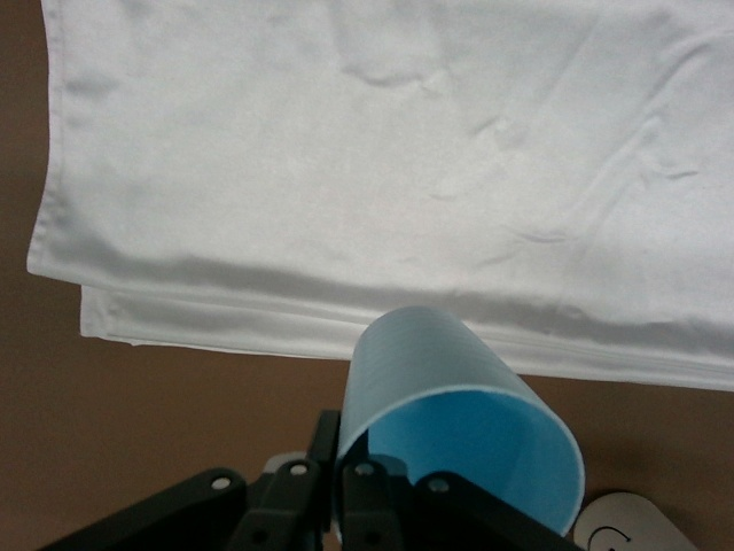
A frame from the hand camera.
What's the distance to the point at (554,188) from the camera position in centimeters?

About 36.7 cm from the camera.

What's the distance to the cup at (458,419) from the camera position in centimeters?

About 19.8 cm from the camera.

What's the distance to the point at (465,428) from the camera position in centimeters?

About 19.2 cm from the camera.

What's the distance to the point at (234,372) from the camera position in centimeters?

About 39.2 cm from the camera.

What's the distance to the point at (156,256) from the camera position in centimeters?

About 36.5 cm from the camera.

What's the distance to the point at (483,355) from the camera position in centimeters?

About 15.1 cm from the camera.

